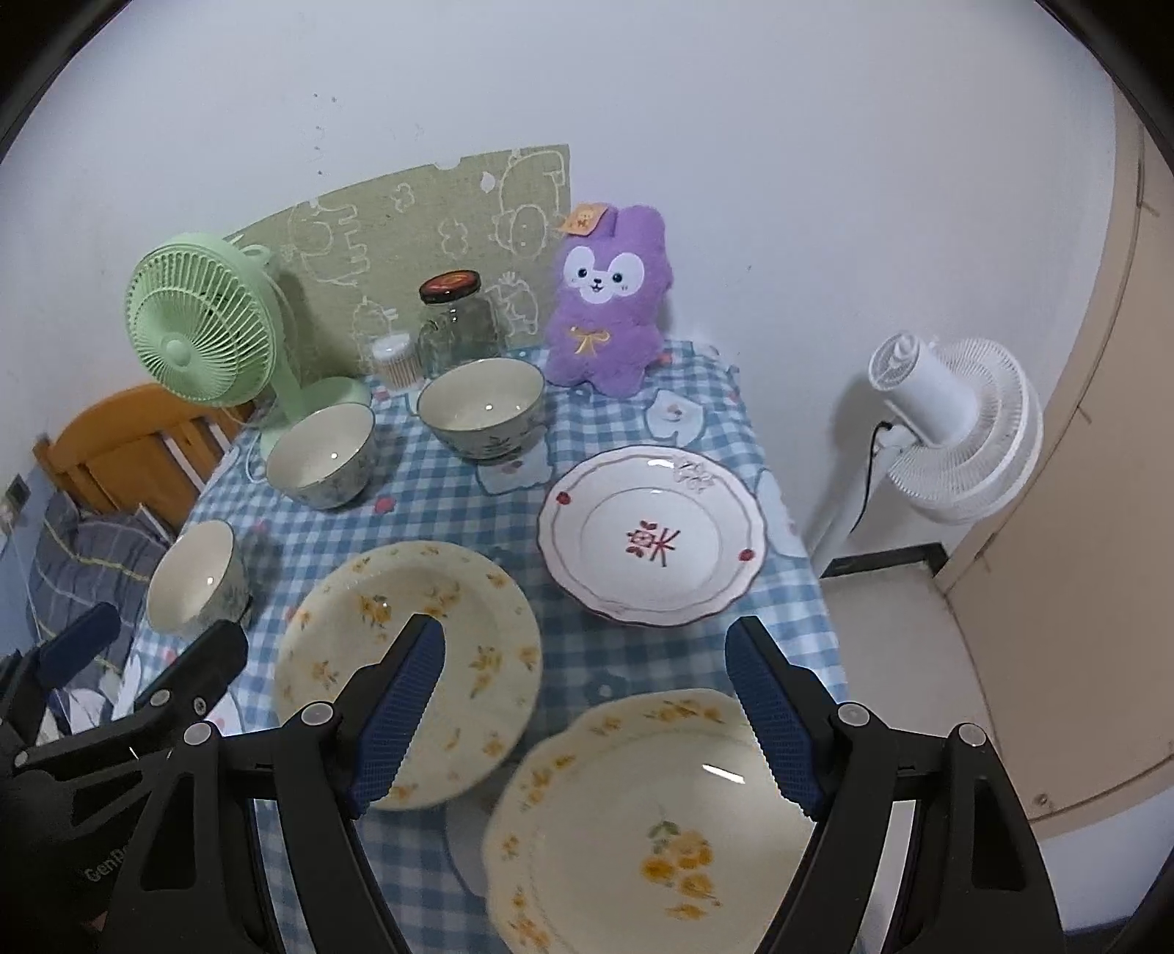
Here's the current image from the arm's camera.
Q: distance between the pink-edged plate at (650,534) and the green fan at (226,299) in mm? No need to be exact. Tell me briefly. Somewhere around 446mm.
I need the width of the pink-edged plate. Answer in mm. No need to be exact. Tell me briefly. It measures about 175mm.
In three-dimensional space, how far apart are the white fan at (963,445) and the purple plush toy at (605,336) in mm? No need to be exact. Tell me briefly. Close to 497mm.
